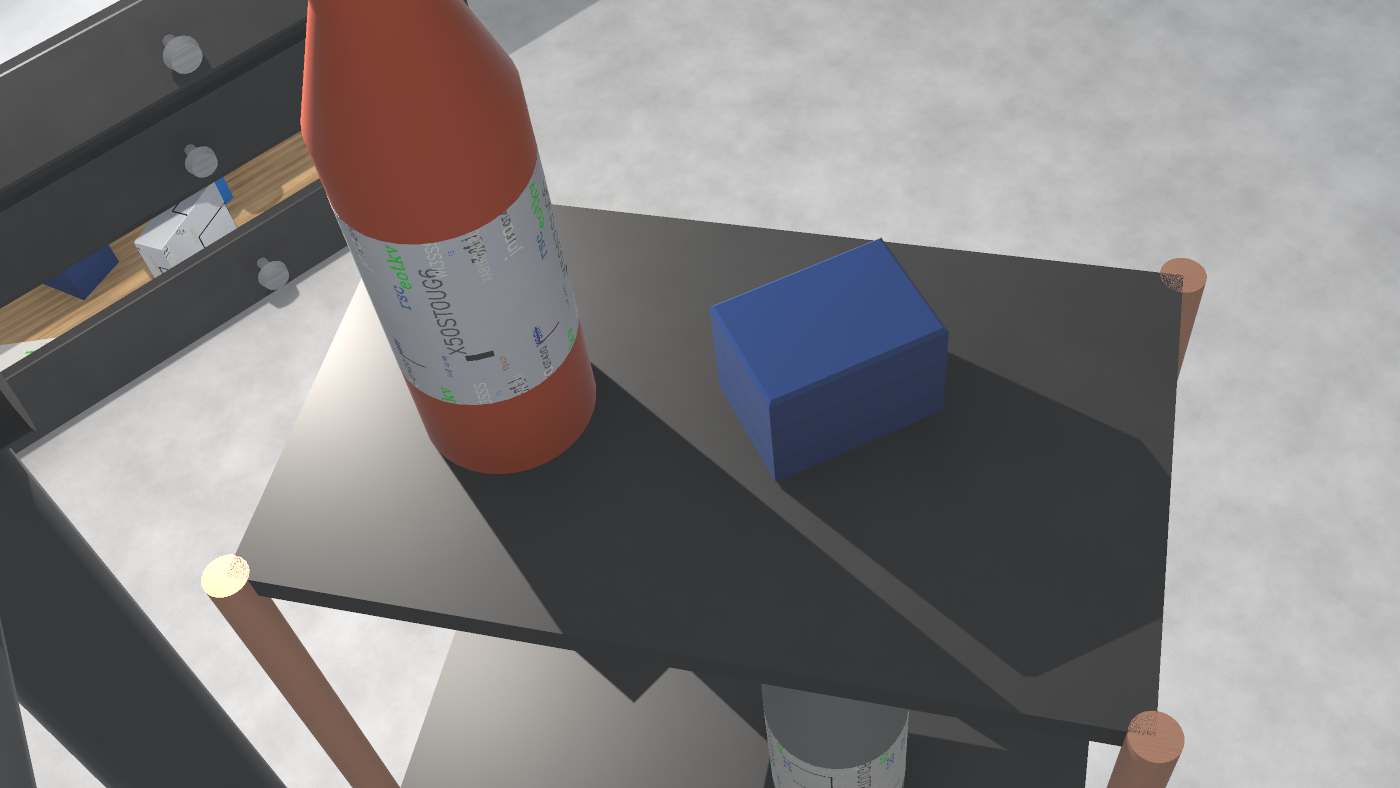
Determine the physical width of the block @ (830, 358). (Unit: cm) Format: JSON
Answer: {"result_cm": 7.4}
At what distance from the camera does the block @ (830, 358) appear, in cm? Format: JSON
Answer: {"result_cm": 45.6}
